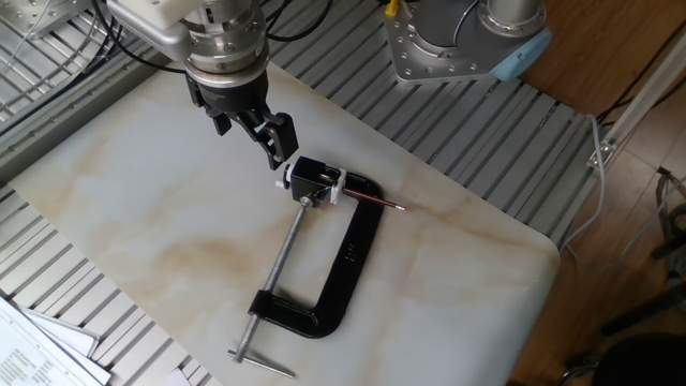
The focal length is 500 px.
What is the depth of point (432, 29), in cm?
96.6
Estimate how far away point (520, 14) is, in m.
0.795
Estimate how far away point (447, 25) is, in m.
0.926
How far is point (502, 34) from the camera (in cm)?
83.4
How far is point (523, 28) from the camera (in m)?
0.822
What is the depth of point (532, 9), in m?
0.786
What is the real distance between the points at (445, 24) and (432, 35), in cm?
5.2
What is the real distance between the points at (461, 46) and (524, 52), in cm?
12.9
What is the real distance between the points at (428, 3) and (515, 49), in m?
0.192
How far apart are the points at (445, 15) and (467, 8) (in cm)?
4.5
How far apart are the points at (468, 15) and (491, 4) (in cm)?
7.9
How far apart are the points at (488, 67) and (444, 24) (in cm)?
11.7
